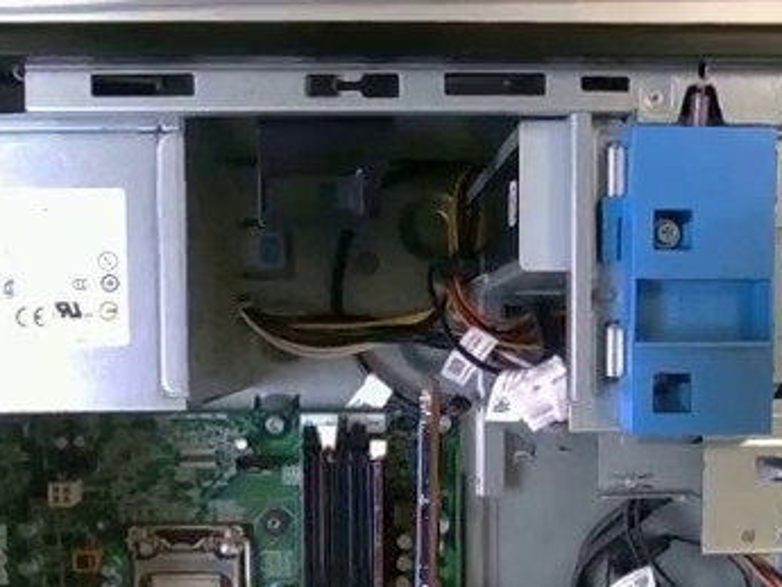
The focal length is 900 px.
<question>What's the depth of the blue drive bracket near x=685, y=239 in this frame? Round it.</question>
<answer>Around 24 cm</answer>
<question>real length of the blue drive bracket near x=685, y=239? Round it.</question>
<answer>Around 8 cm</answer>
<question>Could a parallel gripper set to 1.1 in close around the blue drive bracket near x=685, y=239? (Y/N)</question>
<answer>N</answer>
